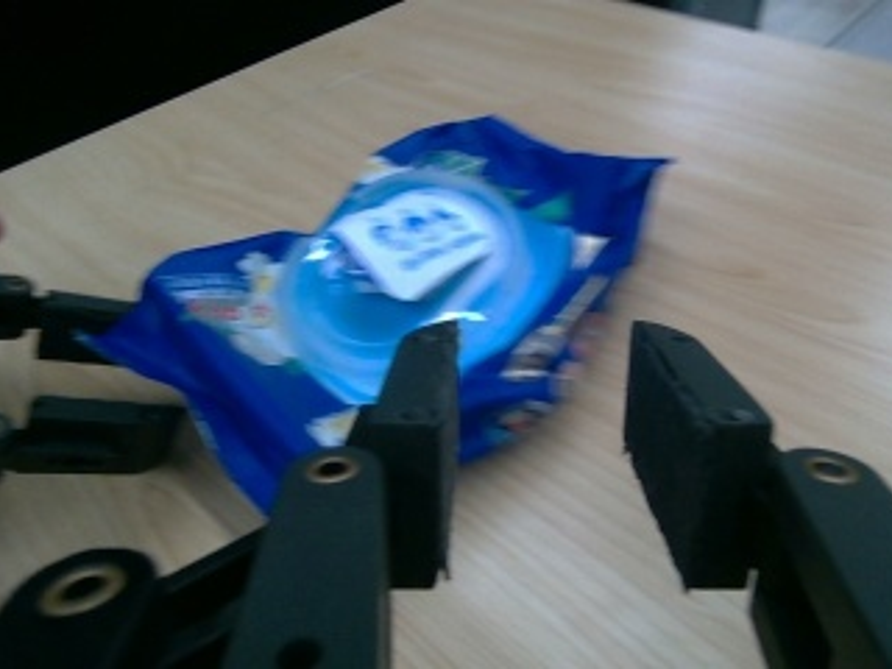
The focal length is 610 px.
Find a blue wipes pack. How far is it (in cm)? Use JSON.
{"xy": [478, 235], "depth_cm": 23.2}
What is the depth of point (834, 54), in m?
0.404
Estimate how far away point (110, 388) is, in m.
0.236
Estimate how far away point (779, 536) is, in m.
0.067
